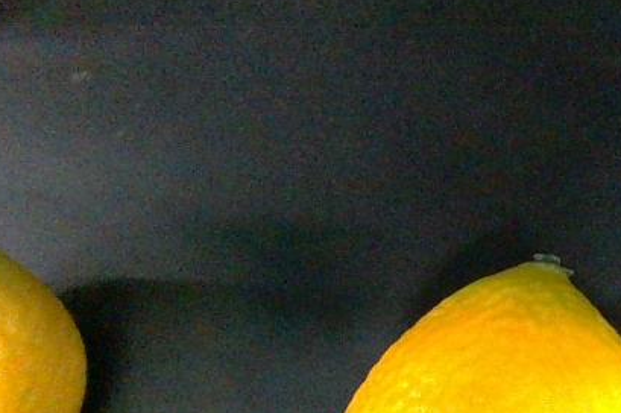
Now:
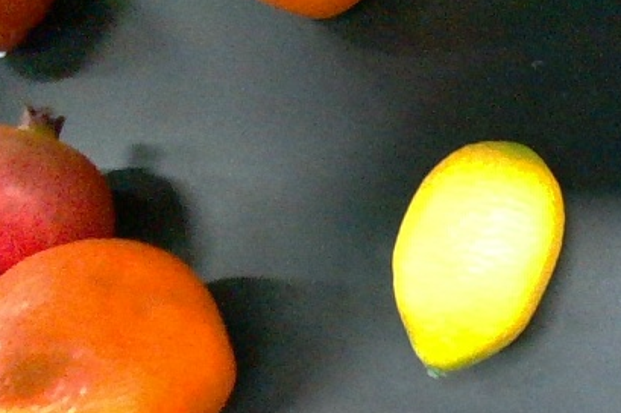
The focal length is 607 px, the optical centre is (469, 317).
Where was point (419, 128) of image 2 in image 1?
out of view
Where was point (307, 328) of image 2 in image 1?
out of view
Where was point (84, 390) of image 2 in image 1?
out of view
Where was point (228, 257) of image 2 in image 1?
out of view
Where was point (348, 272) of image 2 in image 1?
out of view
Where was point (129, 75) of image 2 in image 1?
out of view
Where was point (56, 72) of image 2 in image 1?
out of view
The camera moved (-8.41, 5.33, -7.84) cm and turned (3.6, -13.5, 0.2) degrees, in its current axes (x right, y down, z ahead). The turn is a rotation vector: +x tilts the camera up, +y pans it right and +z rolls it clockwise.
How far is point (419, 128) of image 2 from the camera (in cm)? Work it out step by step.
Same point in image 1: out of view, so can't triangulate
Depth ≈ 26.6 cm
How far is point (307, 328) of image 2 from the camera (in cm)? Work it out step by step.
Same point in image 1: out of view, so can't triangulate
Depth ≈ 26.9 cm
